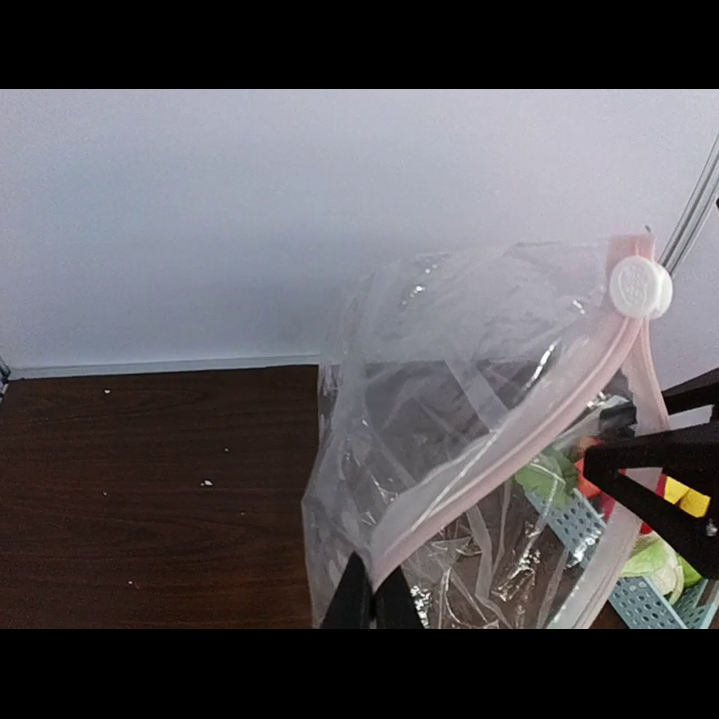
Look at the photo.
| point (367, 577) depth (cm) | 7.7 |
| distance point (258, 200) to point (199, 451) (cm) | 29.7 |
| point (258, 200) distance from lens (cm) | 38.8 |
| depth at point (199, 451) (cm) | 40.7 |
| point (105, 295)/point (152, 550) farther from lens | point (105, 295) |
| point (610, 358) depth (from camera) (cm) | 6.9 |
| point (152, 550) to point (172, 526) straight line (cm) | 3.6 |
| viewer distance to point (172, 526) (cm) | 33.7 |
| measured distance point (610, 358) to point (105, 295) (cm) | 53.6 |
